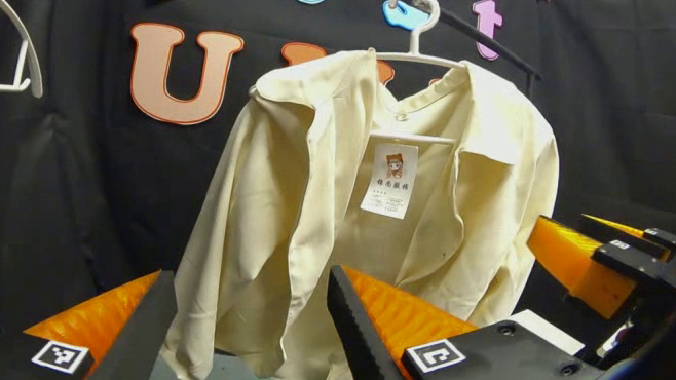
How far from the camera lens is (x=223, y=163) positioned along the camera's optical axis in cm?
36.1

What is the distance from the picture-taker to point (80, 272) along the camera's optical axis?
32.38 inches

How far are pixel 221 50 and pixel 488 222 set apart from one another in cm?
79.4

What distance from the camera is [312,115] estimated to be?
32.2 centimetres

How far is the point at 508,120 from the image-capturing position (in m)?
0.313

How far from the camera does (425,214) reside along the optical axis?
14.11 inches

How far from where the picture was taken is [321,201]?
33.9 cm

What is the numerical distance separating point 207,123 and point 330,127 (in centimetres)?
62.9

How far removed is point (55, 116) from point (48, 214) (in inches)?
12.66

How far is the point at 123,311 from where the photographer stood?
9.9cm

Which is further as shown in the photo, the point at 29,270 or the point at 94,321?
the point at 29,270

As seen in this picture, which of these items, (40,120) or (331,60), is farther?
(40,120)

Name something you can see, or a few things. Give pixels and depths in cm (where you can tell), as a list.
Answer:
- white hanger [416, 55]
- cream shirt [377, 214]: 39.5 cm

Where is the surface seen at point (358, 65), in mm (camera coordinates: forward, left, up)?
(327, -26, 147)

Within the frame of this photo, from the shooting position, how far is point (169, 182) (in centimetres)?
85.7

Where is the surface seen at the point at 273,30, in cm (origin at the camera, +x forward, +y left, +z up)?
(79.0, 16.1, 49.5)

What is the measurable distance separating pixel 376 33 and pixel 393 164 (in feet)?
2.308

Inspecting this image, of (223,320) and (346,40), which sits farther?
(346,40)
